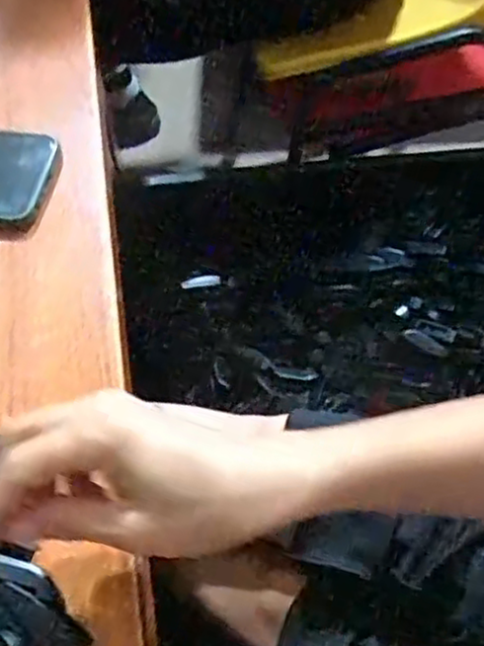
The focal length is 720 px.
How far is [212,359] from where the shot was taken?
0.86m

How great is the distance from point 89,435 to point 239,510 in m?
0.06

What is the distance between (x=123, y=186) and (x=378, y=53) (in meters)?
0.33

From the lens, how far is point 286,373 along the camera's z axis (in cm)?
83.9

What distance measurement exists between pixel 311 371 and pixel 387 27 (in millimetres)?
394

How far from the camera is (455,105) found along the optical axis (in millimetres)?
897

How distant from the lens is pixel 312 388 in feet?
2.71

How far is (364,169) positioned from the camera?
2.922ft

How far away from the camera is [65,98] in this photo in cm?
52.9

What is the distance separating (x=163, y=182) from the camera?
0.88 meters

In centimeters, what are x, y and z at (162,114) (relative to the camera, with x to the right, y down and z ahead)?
(-14.5, -37.4, 130.4)

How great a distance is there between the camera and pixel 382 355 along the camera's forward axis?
32.27 inches

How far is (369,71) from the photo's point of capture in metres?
0.84

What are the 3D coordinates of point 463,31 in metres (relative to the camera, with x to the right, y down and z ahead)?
(0.240, -0.318, 0.811)

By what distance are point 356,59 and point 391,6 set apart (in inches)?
2.68

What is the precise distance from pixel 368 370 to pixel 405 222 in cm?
19.4

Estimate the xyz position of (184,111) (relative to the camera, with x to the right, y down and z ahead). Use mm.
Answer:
(-106, -377, 1297)
